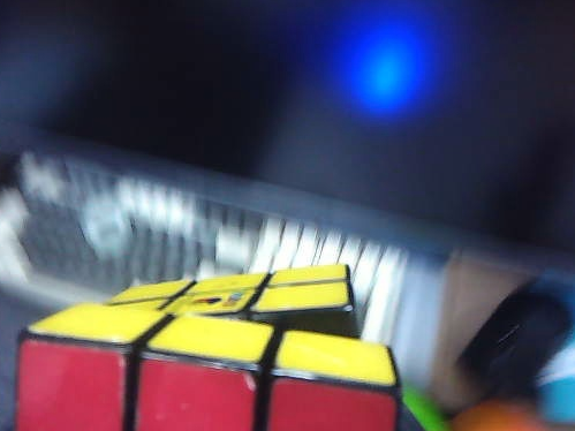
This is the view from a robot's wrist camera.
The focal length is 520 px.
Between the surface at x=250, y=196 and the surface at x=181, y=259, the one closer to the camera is the surface at x=250, y=196.
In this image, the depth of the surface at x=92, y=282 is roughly 0.532m.
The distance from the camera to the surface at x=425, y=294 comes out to 0.565m.
